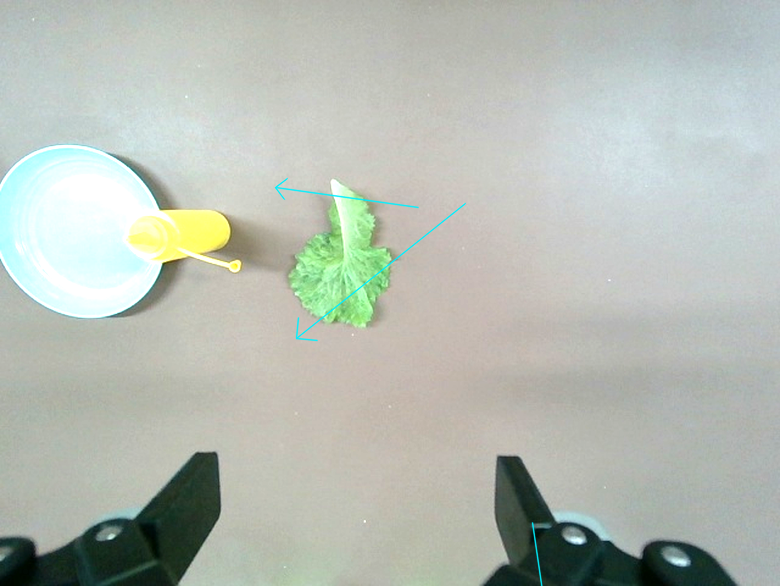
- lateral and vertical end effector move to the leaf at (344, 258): 0.043 metres left, 0.057 metres up
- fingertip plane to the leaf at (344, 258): 0.399 metres
